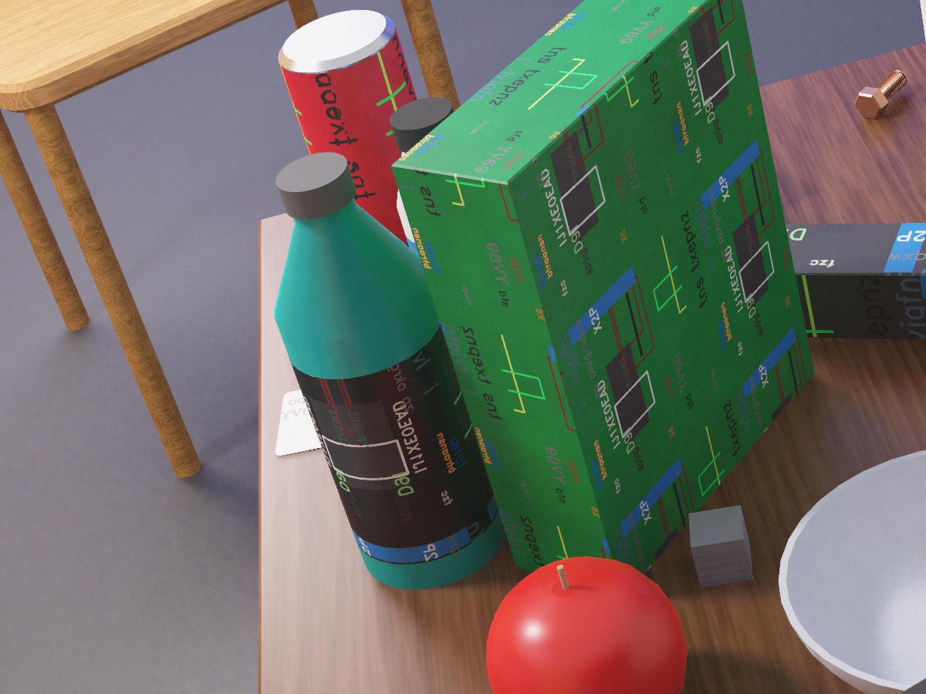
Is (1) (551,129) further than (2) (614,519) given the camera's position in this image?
No

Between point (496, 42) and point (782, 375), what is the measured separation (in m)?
1.86

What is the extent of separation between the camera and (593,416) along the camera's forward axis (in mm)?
820

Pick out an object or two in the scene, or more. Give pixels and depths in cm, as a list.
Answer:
- can [352,100]: 109.3 cm
- bottle [381,386]: 84.0 cm

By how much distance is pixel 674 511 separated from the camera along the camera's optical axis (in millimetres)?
881

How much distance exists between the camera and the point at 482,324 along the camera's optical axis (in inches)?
31.82

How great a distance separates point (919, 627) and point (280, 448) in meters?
0.35

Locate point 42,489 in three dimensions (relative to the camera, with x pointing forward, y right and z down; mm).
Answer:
(2139, -439, 149)

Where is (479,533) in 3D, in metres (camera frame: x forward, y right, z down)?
(0.896, 0.007, 0.082)

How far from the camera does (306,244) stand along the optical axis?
2.710 feet

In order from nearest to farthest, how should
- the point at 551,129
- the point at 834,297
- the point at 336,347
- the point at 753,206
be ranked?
the point at 551,129 → the point at 336,347 → the point at 753,206 → the point at 834,297

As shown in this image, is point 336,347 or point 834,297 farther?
point 834,297

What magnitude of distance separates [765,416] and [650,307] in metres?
0.12

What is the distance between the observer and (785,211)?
1079 millimetres

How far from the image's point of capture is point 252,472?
81.42 inches

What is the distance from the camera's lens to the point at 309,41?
3.640 feet

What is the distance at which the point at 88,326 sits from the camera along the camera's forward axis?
7.855ft

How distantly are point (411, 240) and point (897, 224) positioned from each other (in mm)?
231
